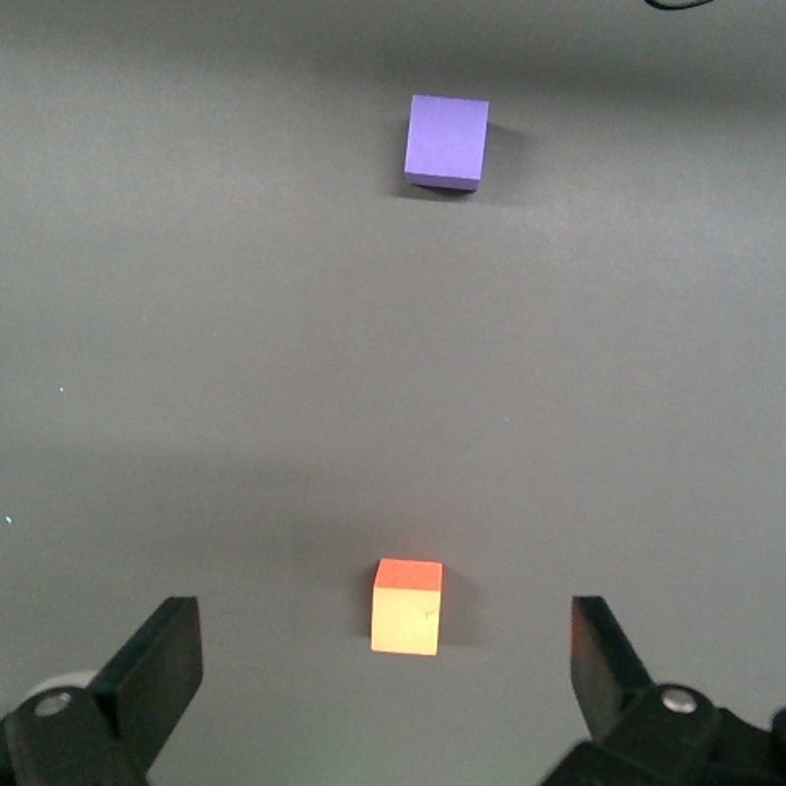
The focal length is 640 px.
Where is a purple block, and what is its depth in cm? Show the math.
Location: (447, 140)
Edge pixels: (406, 139), (486, 147)
Size in the image = sqrt((486 - 406)^2 + (147 - 139)^2) = 80 px
Actual size: about 6.4 cm
Depth = focal length * actual size / size in the image = 640 * 6.4 / 80 = 51.2 cm
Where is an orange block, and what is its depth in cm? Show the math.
Location: (410, 606)
Edge pixels: (403, 654), (409, 561)
Size in the image = sqrt((409 - 403)^2 + (654 - 561)^2) = 93 px
Actual size: about 8.4 cm
Depth = focal length * actual size / size in the image = 640 * 8.4 / 93 = 57.8 cm
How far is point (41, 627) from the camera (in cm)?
65.6
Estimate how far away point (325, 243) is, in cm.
57.7
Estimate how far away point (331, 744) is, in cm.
66.0
